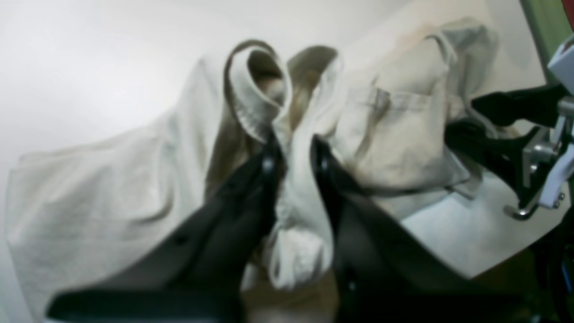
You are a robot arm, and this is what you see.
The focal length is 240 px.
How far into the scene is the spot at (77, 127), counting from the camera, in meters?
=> It's 0.182 m away.
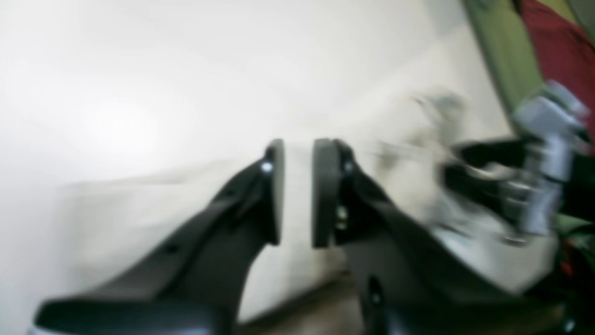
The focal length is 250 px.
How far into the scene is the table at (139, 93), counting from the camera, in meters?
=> It's 0.216 m away.
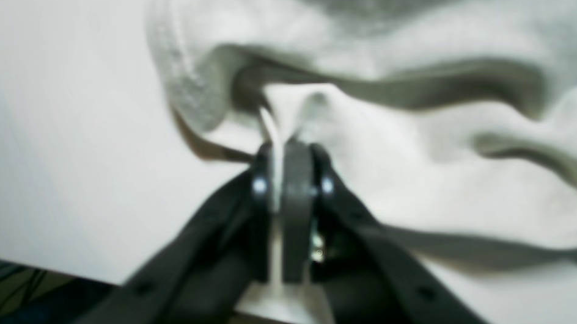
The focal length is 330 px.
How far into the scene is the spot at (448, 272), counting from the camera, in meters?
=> It's 0.107 m away.
